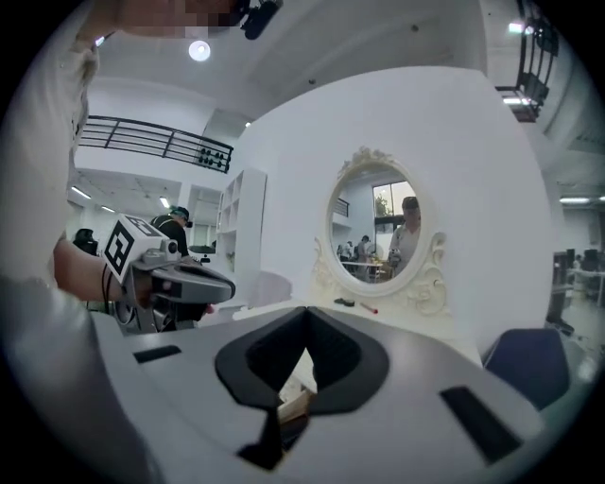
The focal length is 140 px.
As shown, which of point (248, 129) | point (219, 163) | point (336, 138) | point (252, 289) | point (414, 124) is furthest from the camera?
point (219, 163)

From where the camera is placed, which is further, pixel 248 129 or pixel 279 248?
pixel 248 129

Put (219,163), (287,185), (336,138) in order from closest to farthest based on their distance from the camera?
1. (336,138)
2. (287,185)
3. (219,163)

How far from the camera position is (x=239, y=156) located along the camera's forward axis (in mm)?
2317

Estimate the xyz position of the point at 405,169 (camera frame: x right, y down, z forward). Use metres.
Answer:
(0.410, -0.283, 0.479)

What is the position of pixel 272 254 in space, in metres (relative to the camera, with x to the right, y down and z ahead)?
(-0.262, 0.129, 1.156)

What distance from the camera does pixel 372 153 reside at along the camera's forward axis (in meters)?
0.569

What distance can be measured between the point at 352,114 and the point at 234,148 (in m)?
3.179

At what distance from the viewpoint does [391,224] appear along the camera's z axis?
54.5 cm

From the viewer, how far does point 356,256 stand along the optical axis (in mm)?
651

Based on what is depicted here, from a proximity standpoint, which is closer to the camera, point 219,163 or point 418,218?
point 418,218

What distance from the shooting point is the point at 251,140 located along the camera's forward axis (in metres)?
1.954

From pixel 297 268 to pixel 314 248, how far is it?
0.671 feet

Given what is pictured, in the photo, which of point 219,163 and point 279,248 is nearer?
point 279,248

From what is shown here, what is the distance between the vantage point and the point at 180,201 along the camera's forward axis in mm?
2192

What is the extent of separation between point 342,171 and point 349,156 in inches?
4.02

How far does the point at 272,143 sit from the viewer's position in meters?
1.377

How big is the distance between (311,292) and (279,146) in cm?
133.2

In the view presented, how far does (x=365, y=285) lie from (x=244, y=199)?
118.6 centimetres

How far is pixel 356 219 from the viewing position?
2.179 feet

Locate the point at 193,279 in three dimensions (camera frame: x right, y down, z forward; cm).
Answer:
(-12.3, 4.5, 13.2)

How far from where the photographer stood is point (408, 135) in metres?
0.459

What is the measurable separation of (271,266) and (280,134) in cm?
131.5
